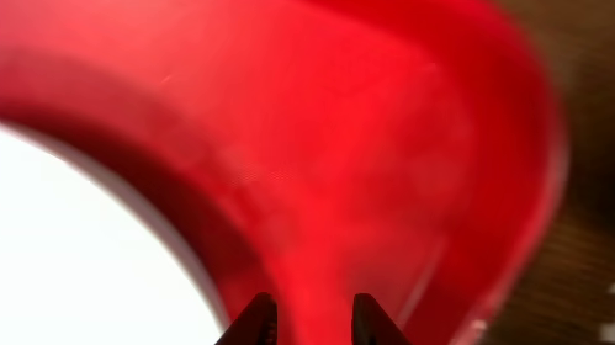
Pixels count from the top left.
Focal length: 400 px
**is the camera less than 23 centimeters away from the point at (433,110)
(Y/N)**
Y

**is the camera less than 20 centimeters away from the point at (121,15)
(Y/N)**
Y

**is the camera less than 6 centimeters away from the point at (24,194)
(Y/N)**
N

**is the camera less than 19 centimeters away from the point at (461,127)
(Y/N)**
Y

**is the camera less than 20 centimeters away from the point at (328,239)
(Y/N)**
Y

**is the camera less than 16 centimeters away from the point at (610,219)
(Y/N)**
Y

